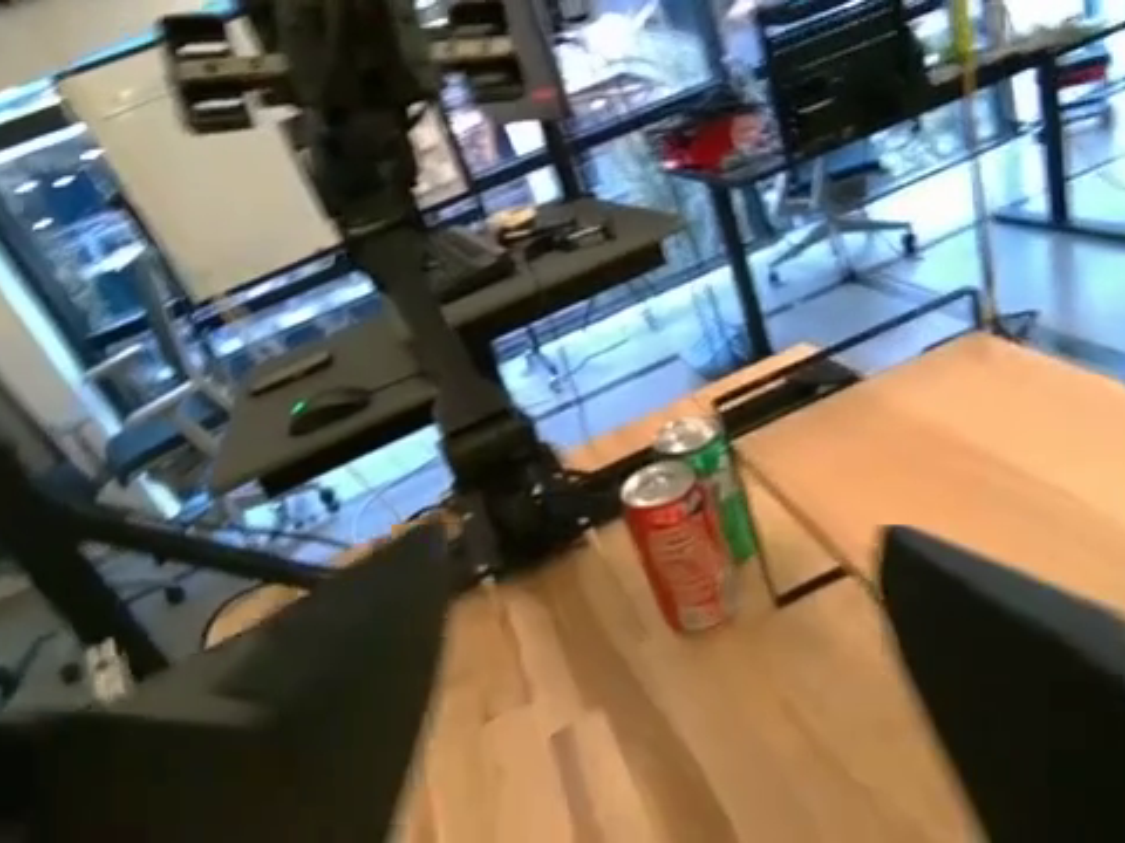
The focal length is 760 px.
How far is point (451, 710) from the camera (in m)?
0.596
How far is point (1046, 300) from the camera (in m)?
2.583
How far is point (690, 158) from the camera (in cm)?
262.7
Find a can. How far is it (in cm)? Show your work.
Position in the image: (669, 516)
Opposite edges: (652, 464), (706, 628)
Apparent size = √((706 − 652)² + (628 − 464)²) = 173 px
True size ≈ 12.9 cm
Distance = focal length × true size / apparent size = 760 × 12.9 / 173 = 56.7 cm
